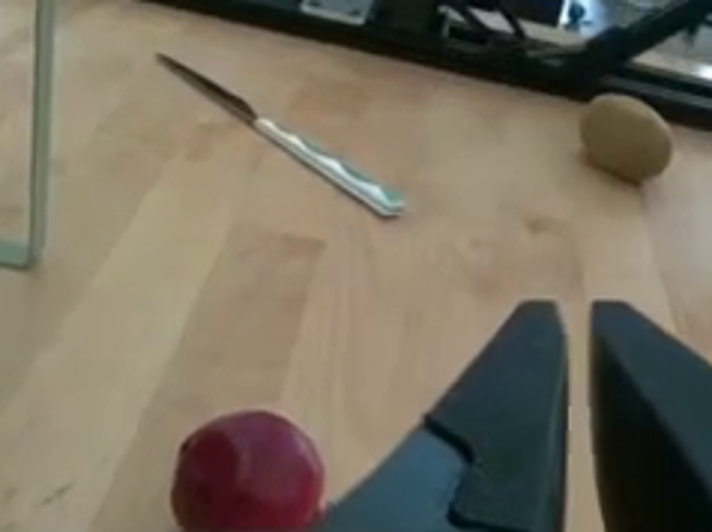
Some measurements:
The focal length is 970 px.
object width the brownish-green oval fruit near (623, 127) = 6.0 cm
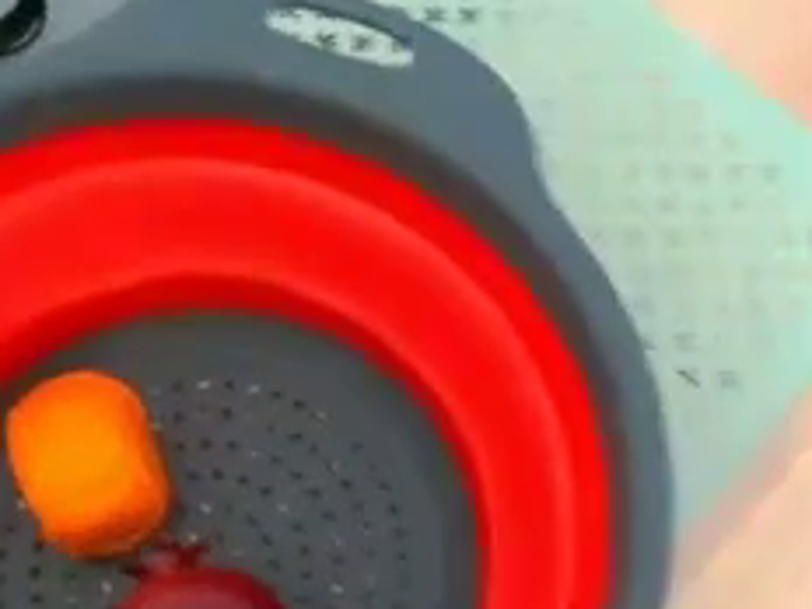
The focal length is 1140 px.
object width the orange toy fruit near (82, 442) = 3.2 cm
